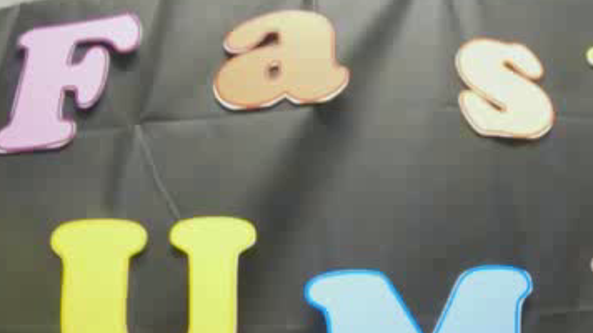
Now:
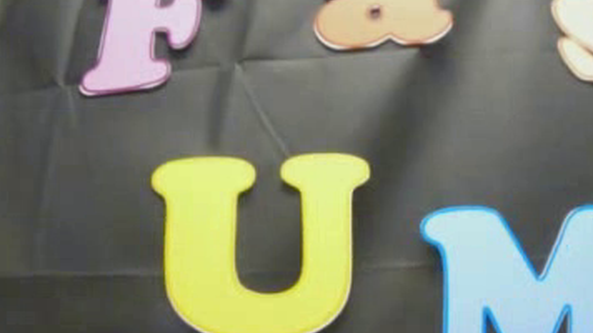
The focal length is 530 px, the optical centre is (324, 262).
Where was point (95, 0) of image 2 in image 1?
[14, 55]
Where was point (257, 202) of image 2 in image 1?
[147, 265]
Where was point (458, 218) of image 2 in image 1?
[344, 282]
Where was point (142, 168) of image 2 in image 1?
[44, 227]
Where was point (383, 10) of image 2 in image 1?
[282, 68]
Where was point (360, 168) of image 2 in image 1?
[247, 233]
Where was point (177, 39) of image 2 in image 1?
[84, 98]
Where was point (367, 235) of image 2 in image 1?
[255, 298]
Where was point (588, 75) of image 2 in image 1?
[489, 130]
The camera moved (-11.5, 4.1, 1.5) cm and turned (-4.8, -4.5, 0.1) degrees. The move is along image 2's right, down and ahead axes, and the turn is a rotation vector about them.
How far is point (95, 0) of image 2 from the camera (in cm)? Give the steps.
Match in image 1: (14, 55)
Lens distortion: too large to triangulate
Depth by eye ≈ 92.2 cm
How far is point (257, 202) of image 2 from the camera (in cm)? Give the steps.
Match in image 1: (147, 265)
Lens distortion: too large to triangulate
Depth by eye ≈ 85.7 cm
